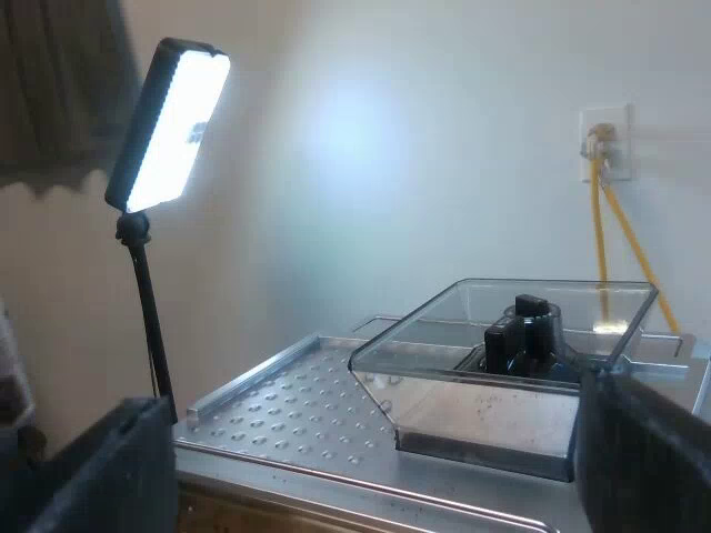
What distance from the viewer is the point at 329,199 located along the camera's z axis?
4.436 ft

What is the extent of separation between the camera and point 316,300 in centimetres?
142.4

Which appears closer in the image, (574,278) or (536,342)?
(536,342)

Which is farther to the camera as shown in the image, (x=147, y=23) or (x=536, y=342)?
(x=147, y=23)

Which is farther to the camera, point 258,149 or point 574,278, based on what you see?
point 258,149

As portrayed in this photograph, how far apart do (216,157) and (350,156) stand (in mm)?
339

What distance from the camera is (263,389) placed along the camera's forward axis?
0.457 meters

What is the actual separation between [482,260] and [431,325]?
2.693 feet

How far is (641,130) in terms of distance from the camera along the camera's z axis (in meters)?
1.054

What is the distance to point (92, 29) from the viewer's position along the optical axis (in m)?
1.565

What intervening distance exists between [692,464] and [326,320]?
1353mm

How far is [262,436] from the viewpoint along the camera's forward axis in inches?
15.27

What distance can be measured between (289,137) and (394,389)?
1107 millimetres

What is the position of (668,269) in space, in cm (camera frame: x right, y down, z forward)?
(47.3, -1.5, 107.0)

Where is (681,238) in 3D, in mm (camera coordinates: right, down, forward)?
(487, -63, 1054)

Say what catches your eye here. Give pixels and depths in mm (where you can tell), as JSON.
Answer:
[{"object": "wall socket", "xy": [606, 142], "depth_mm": 1082}, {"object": "bean hopper", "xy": [500, 366]}, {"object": "lit lamp panel", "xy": [167, 122], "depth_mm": 884}]

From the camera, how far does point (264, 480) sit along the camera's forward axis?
1.140ft

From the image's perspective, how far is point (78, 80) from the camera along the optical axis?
1.603m
